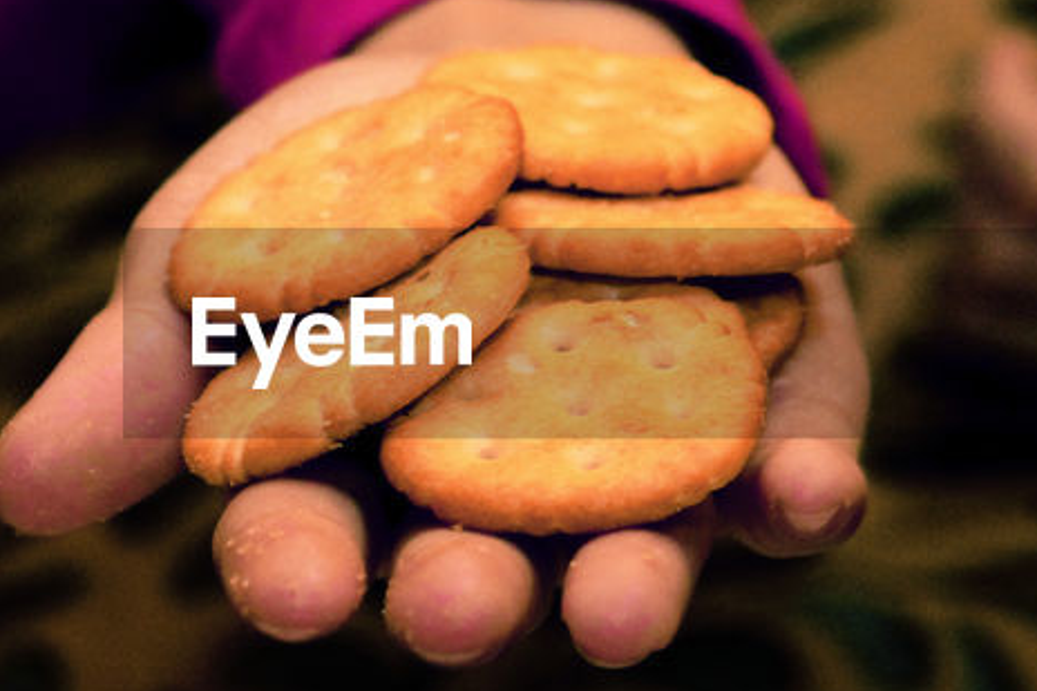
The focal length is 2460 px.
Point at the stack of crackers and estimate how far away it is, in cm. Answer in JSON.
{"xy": [535, 282], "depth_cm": 32.3}
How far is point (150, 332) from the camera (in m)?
0.310
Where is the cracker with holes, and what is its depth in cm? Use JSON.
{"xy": [588, 419], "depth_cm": 30.6}
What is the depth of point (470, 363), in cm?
31.0
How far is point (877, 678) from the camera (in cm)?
40.4
